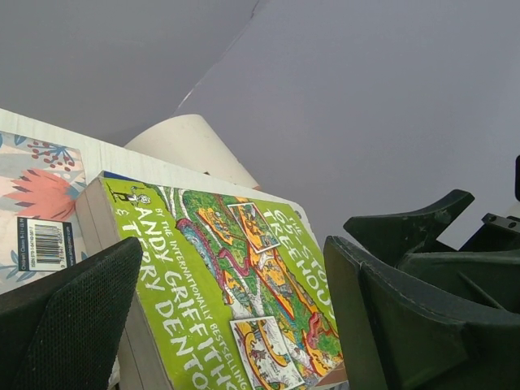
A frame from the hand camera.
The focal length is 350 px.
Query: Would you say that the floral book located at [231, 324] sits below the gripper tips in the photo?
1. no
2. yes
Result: 2
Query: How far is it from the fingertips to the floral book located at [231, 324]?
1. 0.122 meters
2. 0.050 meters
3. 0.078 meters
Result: 2
